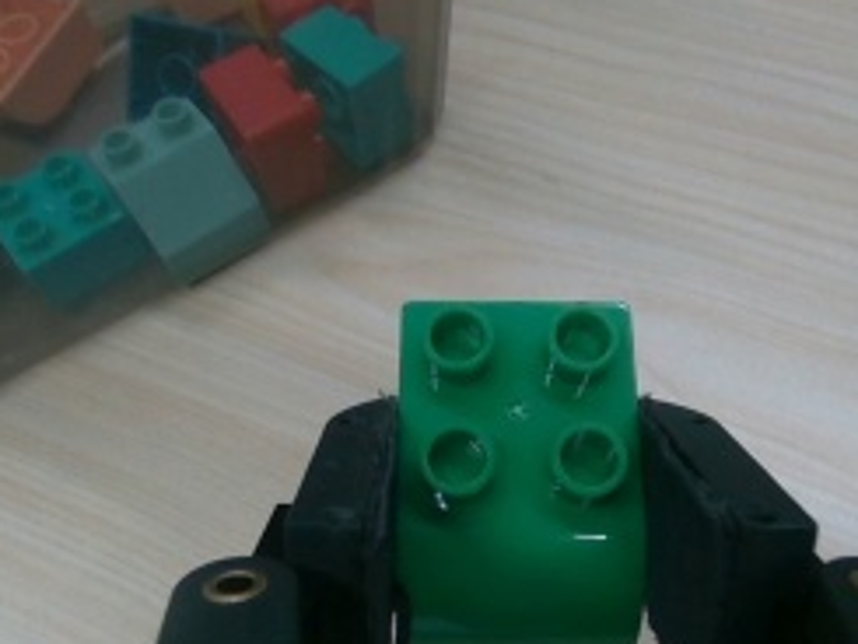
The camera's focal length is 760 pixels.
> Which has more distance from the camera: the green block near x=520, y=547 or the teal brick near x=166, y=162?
The teal brick lies farther out.
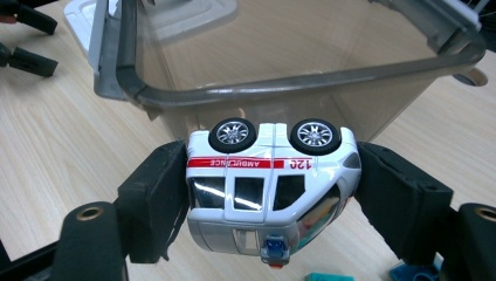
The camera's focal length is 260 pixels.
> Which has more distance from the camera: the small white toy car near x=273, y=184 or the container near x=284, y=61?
The container lies farther out.
